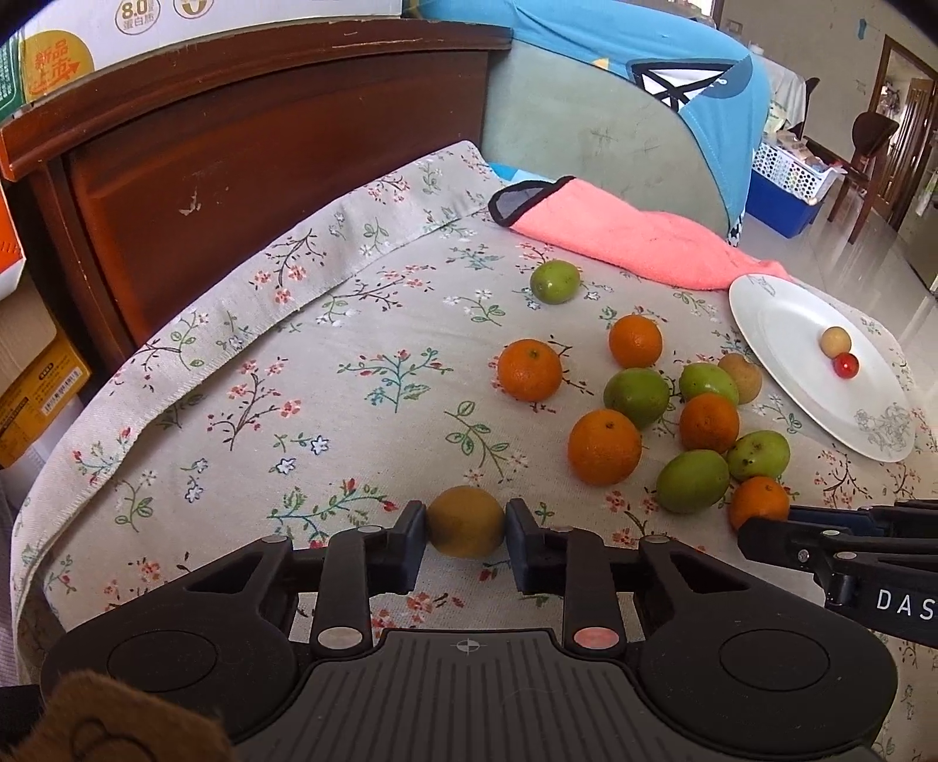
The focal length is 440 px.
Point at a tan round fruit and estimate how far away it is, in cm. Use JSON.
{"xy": [466, 520], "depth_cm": 13.9}
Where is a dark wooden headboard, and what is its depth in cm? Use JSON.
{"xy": [235, 159], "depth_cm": 21.2}
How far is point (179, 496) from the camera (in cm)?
17.1
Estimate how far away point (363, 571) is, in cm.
8.3
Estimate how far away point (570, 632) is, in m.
0.063
